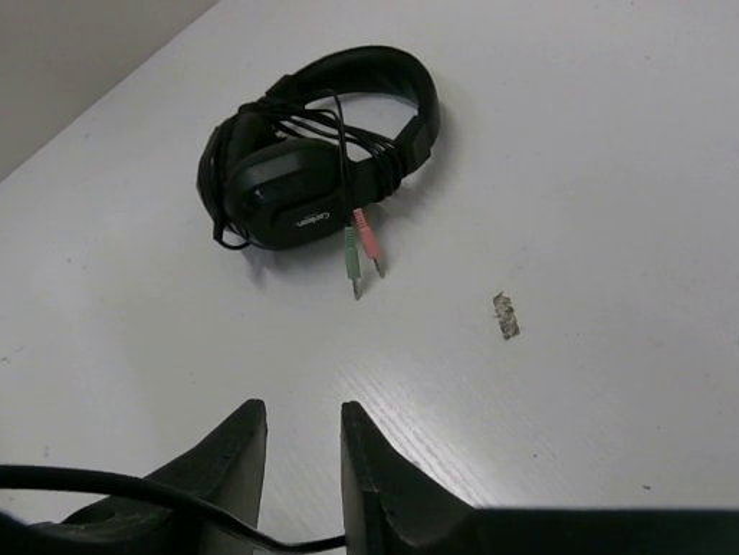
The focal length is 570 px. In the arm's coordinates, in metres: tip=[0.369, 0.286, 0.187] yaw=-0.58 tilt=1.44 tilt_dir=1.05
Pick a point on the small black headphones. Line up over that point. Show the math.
Small black headphones: pixel (289, 193)
Where the gripper would land: (436, 545)
Offset right in the image: about -0.060 m
Offset up in the image: about 0.207 m
Image right, in the arm's axes = (cos(yaw), sin(yaw)) = (cos(-0.58), sin(-0.58)) = (0.836, -0.548)
Image up, in the arm's axes = (-sin(yaw), cos(yaw)) = (0.548, 0.836)
Move = offset right * image right + offset up * image up = -0.060 * (0.836, -0.548) + 0.207 * (0.548, 0.836) = (0.063, 0.206) m
Goal = tip + move = (0.369, 0.286) + (0.063, 0.206) = (0.432, 0.492) m
Distance to move = sqrt(0.063^2 + 0.206^2) = 0.215 m
Lined up to begin with (within 0.02 m)? 0.215 >= 0.02, so no
